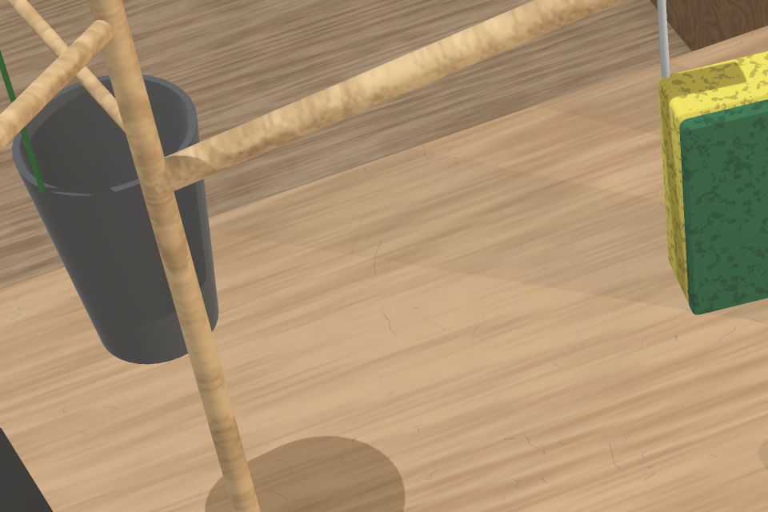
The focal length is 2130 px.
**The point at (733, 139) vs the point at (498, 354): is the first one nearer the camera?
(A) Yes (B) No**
(A) Yes

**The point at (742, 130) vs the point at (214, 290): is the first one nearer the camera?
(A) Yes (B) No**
(A) Yes

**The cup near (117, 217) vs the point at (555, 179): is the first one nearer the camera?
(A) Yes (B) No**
(A) Yes

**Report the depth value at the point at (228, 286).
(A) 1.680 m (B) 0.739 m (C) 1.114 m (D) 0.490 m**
(C) 1.114 m

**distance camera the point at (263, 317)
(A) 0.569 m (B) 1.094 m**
(B) 1.094 m

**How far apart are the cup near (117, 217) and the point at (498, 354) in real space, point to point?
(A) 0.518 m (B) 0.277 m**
(B) 0.277 m

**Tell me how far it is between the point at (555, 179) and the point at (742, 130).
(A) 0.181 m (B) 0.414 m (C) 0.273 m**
(B) 0.414 m

